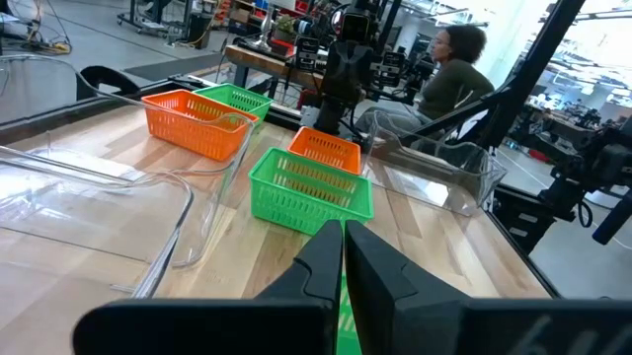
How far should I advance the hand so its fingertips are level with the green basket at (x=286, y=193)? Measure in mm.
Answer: In the pointing direction, the distance still to close between the jaws and the green basket at (x=286, y=193) is 254mm.
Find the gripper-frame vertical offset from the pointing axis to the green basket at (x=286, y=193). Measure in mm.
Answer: The TCP, moving up or down in the gripper's frame to center on the green basket at (x=286, y=193), needs to go 90mm down.
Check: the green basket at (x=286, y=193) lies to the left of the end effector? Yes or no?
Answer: Yes
